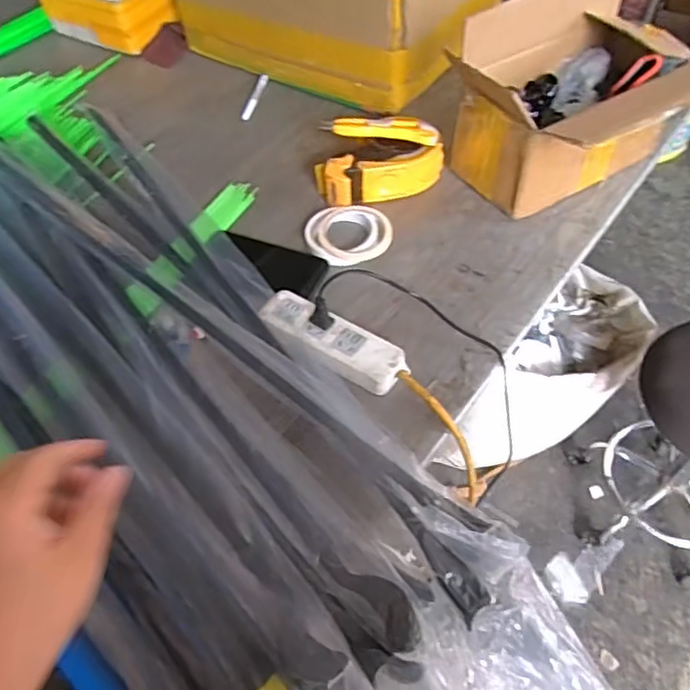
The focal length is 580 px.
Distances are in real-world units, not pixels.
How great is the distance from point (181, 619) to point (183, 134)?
0.710 m

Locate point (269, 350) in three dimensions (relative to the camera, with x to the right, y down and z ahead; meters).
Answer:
(-0.079, 0.006, 0.612)

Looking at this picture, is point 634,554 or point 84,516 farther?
point 634,554

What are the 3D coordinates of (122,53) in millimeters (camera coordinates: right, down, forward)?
(-399, -523, 1049)

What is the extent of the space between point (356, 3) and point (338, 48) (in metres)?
0.177

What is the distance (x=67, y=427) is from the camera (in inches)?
22.96

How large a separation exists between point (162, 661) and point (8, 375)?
1.097 ft

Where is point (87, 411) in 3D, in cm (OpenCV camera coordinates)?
(-25.7, 6.6, 58.3)

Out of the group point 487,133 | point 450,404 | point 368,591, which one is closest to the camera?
point 368,591

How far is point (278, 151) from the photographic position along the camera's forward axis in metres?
0.877

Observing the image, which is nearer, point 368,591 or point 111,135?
point 368,591

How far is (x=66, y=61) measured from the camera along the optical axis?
1042 mm

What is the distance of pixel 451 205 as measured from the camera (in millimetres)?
785

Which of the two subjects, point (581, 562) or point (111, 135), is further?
point (581, 562)

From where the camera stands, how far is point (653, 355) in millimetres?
956

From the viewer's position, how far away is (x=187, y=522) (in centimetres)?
49.8

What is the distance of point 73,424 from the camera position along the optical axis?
0.583 m

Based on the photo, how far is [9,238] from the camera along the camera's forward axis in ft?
2.395

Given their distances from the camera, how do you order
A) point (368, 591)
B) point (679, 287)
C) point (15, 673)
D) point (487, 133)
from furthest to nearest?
point (679, 287)
point (487, 133)
point (368, 591)
point (15, 673)

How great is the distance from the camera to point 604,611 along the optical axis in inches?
46.29

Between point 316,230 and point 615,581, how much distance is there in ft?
3.229

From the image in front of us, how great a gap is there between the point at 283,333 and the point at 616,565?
0.991 m

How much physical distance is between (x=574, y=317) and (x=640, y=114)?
59.9 cm
